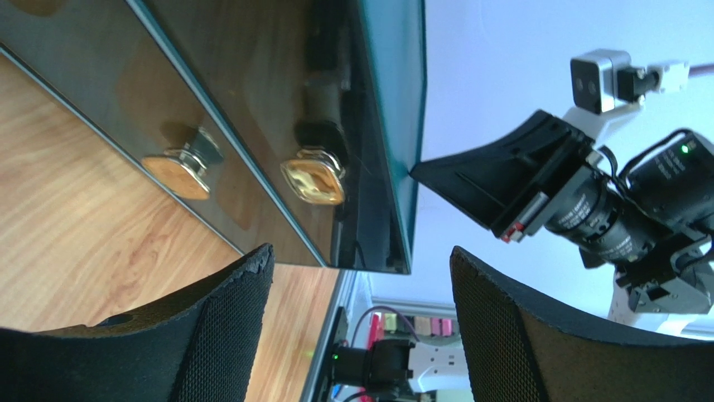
Operator: quick one: x, y, z of the gold knob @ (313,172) from the camera in centimetres? axes x right, y up, z backward.
Robot: [-2.4, 1.6, -17.9]
